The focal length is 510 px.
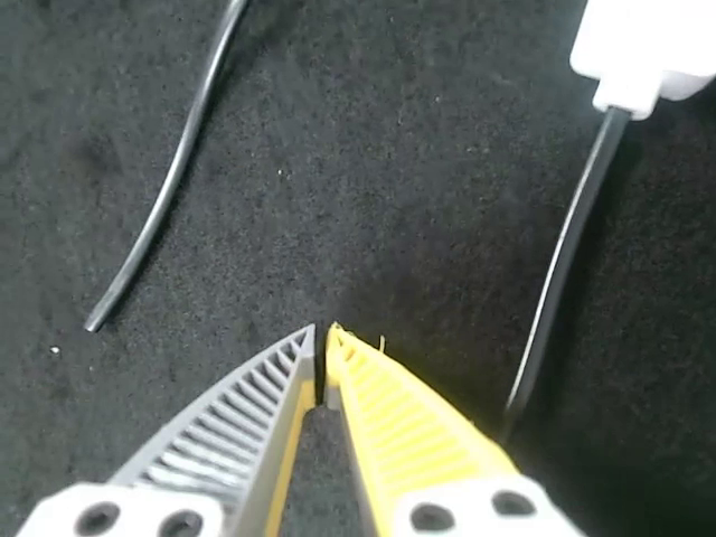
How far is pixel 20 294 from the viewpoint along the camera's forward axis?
0.166 meters

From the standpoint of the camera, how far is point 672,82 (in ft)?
0.349

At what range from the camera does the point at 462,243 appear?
0.129 meters

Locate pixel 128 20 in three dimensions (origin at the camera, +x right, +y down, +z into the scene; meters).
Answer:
(-0.067, -0.074, 0.156)

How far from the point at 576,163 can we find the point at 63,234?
15.1 cm

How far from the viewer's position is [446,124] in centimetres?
13.0

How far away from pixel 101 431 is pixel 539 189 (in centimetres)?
14.4

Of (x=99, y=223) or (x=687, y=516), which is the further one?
(x=99, y=223)

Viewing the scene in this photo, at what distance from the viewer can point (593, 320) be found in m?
0.120

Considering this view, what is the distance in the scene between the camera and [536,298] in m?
0.124

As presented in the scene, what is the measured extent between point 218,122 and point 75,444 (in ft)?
0.357

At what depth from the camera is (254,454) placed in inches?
3.42

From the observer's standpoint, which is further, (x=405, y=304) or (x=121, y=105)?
(x=121, y=105)

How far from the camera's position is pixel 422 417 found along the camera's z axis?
9.5 cm

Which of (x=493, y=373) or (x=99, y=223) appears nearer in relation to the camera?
(x=493, y=373)

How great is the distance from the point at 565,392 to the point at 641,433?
18mm

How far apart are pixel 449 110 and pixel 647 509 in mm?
106

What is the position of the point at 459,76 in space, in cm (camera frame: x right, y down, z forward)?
(2.9, -4.7, 12.9)

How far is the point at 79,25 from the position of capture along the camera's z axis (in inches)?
6.35

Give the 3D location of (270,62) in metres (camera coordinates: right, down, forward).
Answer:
(-0.021, -0.056, 0.143)

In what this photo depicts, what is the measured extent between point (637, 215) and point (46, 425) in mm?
180
